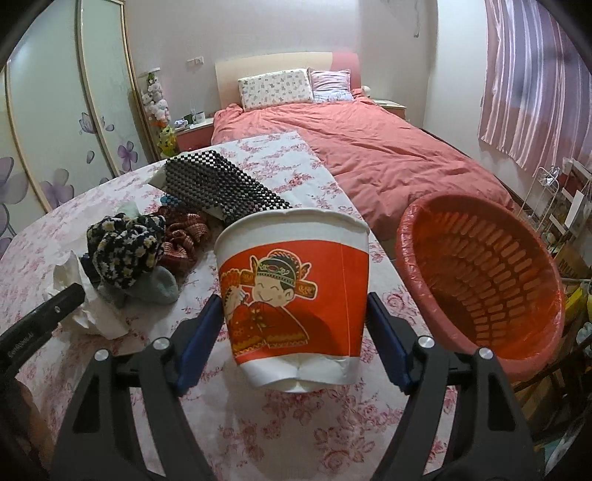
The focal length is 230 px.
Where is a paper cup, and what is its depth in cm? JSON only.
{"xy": [292, 271], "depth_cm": 9.5}
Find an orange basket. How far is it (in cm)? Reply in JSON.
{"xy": [481, 279], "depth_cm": 30.7}
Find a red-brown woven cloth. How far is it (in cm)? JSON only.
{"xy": [185, 229], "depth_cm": 19.9}
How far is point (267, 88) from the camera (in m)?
1.71
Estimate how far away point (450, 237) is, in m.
0.31
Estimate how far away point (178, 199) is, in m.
0.23
